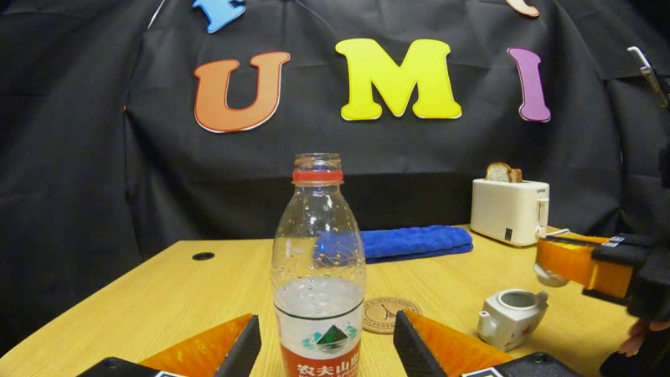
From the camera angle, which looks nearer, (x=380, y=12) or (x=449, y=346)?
(x=449, y=346)

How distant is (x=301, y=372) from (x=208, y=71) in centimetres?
84.0

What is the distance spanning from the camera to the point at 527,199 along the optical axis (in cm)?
46.2

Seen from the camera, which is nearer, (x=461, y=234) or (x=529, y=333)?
(x=529, y=333)

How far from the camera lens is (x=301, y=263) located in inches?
5.13

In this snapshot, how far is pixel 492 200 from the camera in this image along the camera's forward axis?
1.821 ft

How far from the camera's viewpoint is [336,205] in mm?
143

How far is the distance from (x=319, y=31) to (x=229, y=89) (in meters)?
0.320

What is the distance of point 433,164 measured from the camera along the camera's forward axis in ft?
2.170

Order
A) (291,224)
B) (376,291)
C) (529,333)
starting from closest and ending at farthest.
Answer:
(291,224)
(529,333)
(376,291)

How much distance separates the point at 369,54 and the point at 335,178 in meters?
0.659

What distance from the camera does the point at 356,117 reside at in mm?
657

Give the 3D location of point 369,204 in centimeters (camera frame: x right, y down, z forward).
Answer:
(8.7, 4.6, 66.2)

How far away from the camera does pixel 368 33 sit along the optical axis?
2.117 feet

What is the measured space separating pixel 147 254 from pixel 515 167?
1.172 metres

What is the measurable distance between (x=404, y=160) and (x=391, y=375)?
56.3cm

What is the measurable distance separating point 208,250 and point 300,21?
30.48 inches

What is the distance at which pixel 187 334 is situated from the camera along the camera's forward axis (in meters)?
0.229

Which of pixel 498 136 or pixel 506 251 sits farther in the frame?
pixel 498 136

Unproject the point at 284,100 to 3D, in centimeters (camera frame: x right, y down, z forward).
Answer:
(-13.2, -26.5, 66.7)

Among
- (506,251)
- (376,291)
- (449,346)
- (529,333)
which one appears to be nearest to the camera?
(449,346)

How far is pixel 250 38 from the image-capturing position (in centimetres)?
67.4

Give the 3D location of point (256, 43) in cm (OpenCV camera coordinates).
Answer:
(-22.9, -50.2, 67.3)
